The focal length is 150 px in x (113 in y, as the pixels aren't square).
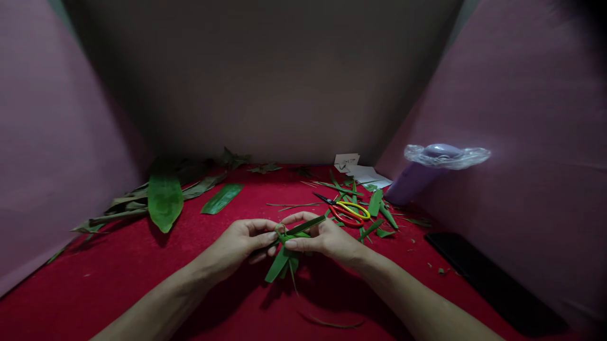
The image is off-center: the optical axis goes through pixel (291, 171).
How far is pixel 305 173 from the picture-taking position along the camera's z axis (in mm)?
543

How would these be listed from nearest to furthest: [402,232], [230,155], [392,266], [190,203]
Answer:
[392,266] → [402,232] → [190,203] → [230,155]

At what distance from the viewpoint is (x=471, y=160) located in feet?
0.975

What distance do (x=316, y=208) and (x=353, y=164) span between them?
36.4 centimetres

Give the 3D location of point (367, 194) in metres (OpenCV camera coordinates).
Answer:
(0.238, 0.095, 0.466)

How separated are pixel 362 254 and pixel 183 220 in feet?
1.190

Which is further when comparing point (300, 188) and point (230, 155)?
point (230, 155)

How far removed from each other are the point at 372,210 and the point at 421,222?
4.82 inches

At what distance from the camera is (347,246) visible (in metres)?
0.198

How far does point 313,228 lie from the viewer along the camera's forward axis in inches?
9.73

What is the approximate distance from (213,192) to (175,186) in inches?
4.14

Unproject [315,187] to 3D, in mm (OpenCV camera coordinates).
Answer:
(79, 71, 476)

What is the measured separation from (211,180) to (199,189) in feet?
0.156

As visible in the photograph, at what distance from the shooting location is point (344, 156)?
0.622 metres

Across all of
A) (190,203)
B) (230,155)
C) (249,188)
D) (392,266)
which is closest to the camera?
(392,266)

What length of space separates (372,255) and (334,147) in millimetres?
496

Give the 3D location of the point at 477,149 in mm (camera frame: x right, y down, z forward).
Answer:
(378, -58, 300)

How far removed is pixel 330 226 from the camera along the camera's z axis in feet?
0.742

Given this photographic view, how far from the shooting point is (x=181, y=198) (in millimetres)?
383

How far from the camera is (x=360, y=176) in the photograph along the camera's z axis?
53.5 centimetres

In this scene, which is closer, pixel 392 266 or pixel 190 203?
pixel 392 266

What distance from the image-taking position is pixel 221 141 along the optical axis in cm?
54.1
